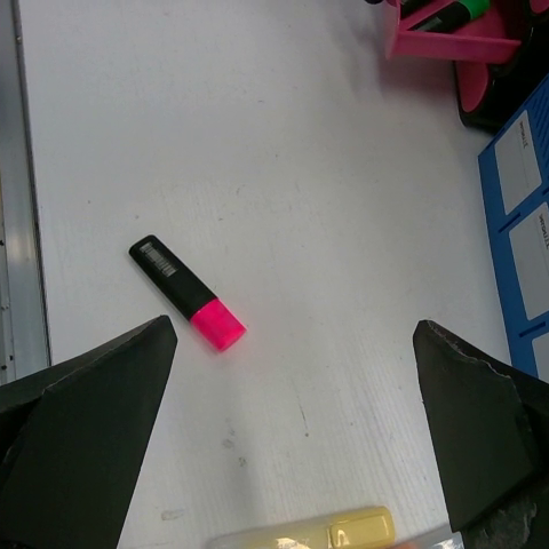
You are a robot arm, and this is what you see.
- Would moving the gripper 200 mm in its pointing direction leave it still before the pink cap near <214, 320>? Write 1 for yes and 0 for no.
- 0
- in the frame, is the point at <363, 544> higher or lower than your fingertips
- lower
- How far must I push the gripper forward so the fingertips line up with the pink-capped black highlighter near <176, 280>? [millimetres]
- 124 mm
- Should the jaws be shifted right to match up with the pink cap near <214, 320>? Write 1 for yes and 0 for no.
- 0
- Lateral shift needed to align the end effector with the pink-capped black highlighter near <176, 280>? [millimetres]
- 93 mm to the left
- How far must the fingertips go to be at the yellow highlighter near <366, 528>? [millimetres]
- 204 mm
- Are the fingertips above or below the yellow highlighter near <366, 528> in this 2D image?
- above
